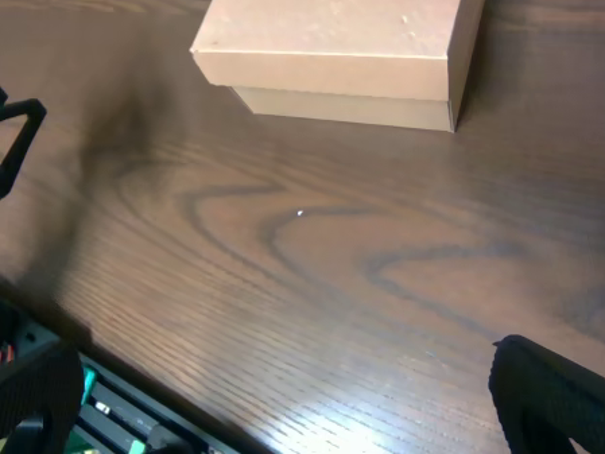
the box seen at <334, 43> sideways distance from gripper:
right: 1.3in
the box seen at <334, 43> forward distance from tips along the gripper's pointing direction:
9.5in
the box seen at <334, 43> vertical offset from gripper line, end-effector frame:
up: 2.0in
